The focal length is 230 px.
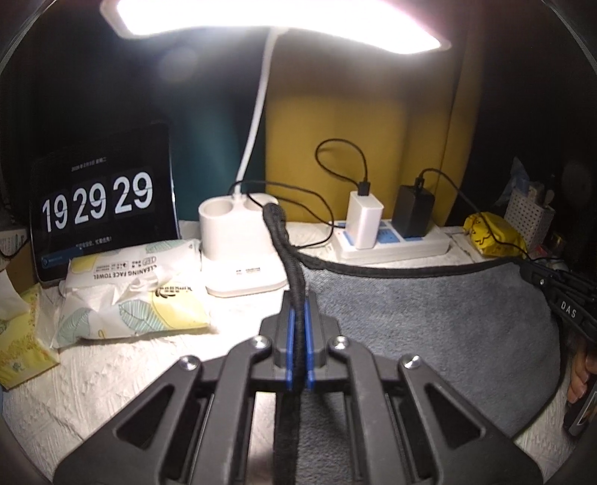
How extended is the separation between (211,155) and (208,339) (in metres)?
0.22

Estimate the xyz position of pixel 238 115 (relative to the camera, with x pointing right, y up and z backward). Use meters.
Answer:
(-0.073, 0.157, -0.248)

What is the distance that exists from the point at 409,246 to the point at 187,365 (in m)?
0.29

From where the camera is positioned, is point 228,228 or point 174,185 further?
point 174,185

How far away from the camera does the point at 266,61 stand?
13.5 centimetres

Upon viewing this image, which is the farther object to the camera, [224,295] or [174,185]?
[174,185]

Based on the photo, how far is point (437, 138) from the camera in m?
0.26

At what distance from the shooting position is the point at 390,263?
28.4 centimetres

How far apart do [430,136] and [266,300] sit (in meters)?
0.31

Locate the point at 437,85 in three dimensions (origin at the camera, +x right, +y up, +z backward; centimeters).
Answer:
(19.0, 21.1, -21.1)

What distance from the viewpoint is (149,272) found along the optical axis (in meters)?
0.19

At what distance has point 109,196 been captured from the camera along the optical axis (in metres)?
0.21

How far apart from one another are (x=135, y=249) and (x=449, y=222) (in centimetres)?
51.6

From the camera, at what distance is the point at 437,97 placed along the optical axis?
0.730 feet

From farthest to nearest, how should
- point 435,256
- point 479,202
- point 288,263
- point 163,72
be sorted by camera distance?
point 479,202 > point 435,256 > point 163,72 > point 288,263

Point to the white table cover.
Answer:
(112, 381)

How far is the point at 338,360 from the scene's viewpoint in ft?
0.24

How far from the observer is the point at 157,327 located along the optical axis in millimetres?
162
